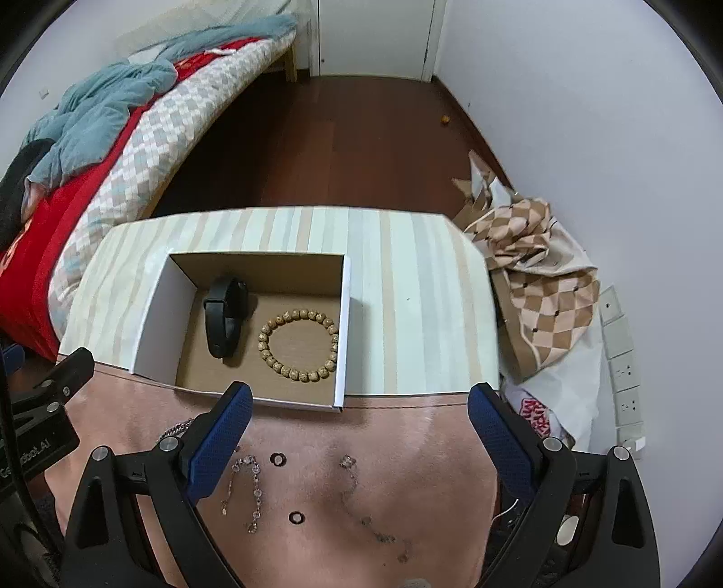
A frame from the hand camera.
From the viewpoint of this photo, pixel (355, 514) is 19.3 cm away.
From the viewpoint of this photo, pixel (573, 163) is 55.9 cm away.
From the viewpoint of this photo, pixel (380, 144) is 111.0 cm away.
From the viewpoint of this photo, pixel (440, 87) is 147.5 cm away.
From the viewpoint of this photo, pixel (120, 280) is 27.4 cm away.
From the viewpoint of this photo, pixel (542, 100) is 59.7 cm away.
